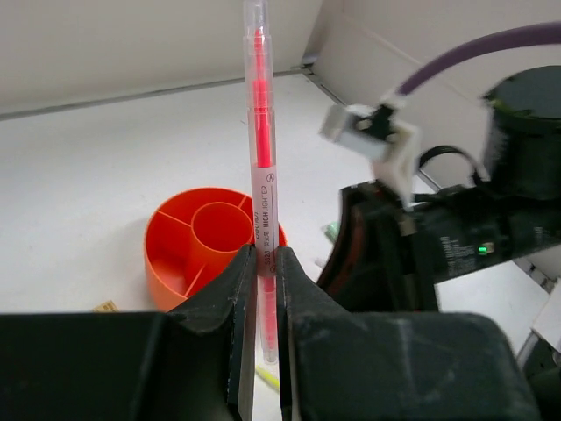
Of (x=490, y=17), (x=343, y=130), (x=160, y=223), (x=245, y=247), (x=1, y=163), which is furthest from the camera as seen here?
(x=490, y=17)

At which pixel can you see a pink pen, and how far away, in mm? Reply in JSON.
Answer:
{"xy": [261, 158], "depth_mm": 123}

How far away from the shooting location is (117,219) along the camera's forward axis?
1.465 feet

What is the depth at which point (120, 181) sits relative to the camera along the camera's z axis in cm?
48.6

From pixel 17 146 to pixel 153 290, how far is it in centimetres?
32.3

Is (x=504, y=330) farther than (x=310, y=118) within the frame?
No

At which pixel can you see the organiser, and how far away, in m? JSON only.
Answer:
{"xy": [175, 254], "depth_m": 0.419}

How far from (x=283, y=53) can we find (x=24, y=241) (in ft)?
2.156

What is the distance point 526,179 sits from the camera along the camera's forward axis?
19.1cm

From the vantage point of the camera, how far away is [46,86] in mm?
523

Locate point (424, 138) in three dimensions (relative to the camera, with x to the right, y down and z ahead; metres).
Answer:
(0.316, -0.172, 0.762)

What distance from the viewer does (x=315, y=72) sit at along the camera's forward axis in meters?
0.934

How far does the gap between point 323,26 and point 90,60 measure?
55.5 cm

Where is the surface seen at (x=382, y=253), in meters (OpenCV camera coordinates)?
(0.060, 0.023, 0.206)

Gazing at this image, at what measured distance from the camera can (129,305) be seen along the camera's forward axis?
38.4cm

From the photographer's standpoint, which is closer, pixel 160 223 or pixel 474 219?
pixel 474 219

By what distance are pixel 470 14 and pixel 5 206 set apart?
80.0 centimetres

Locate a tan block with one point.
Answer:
[105,306]

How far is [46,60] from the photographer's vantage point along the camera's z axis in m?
0.496

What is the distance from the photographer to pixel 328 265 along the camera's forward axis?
0.256 meters
